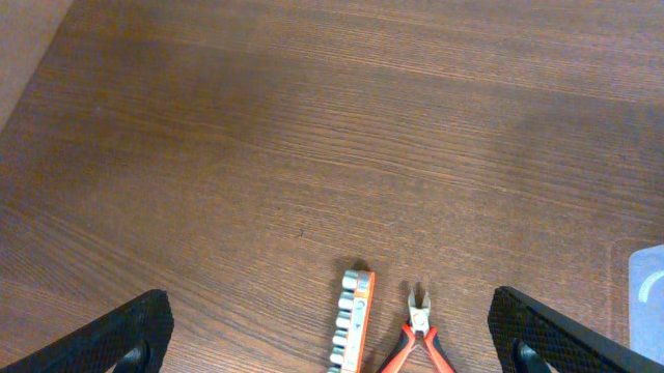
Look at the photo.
Input: What's the camera's distance to the cutters (m)? Just the number. If something is missing from the image, reply 'null'.
Output: 0.25
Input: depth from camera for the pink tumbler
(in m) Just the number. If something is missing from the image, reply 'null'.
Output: null
